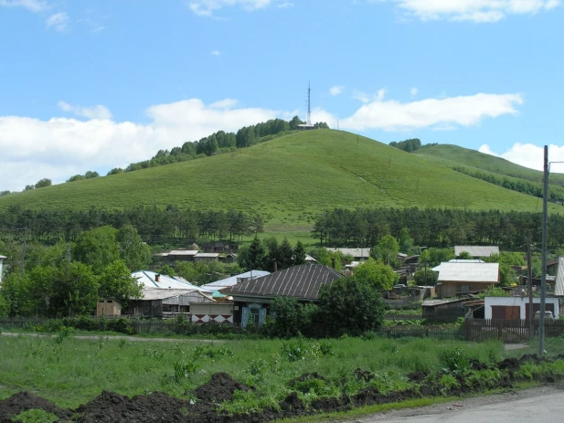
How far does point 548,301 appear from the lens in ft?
141

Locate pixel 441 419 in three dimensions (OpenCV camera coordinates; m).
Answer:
(3.51, 4.60, 14.36)

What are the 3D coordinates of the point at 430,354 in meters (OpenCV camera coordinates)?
(4.80, 4.65, 21.07)

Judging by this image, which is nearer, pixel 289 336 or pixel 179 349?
pixel 179 349

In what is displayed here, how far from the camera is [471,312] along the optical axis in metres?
44.2

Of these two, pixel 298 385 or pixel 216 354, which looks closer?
pixel 298 385

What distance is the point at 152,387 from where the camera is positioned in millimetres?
16560

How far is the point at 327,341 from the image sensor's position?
28.0 metres

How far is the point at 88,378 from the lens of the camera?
17.9m

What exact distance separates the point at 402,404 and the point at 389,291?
62.7 m

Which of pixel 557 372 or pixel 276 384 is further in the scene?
pixel 557 372

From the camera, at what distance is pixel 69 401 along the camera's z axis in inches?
591

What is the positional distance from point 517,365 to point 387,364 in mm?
4323

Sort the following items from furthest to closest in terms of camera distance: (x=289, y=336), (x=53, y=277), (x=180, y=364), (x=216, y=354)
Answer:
(x=53, y=277) > (x=289, y=336) > (x=216, y=354) > (x=180, y=364)

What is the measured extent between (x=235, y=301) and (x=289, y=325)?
6.57 metres

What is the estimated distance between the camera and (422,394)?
16893mm

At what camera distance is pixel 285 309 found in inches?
1367

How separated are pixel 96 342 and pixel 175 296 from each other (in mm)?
24508

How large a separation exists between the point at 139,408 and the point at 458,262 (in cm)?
6436

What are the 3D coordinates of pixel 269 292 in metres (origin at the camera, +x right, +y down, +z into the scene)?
(-0.77, 4.90, 39.12)

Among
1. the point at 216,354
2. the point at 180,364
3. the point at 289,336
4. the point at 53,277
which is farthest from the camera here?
the point at 53,277

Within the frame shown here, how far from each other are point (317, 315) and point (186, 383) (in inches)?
730

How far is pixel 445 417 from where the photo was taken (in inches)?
579
